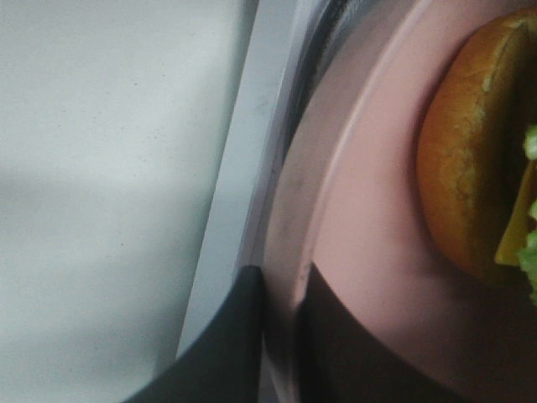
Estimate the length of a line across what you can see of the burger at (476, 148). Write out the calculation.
Actual size ≈ 8.4 cm
Opposite edges: (476, 32), (476, 277)
Apparent size = 277 - 32 = 245 px
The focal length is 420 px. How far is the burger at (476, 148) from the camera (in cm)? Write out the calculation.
Distance = focal length × actual size / apparent size = 420 × 8.4 / 245 = 14.4 cm
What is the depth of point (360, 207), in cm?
14.0
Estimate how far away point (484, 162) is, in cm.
13.9
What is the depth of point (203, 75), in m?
0.190
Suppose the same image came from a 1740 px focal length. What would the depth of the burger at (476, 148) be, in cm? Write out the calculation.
Distance = focal length × actual size / apparent size = 1740 × 8.4 / 245 = 59.7 cm
